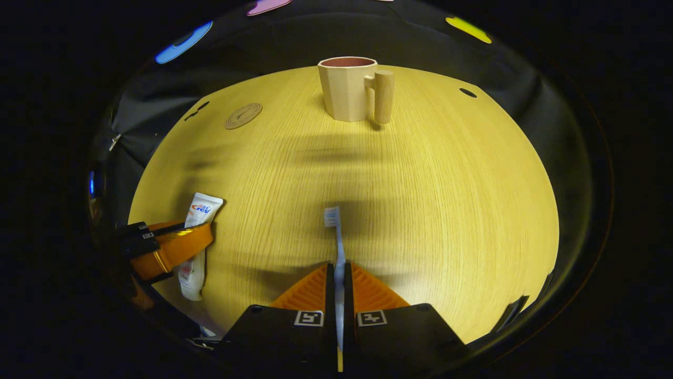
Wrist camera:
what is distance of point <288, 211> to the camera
around 6.4 inches
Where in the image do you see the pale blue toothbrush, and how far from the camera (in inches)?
<340, 254>, 5.4 inches
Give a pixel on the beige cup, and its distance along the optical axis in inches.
<349, 89>, 6.5 inches
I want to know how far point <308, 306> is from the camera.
around 2.9 inches
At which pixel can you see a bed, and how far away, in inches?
not found
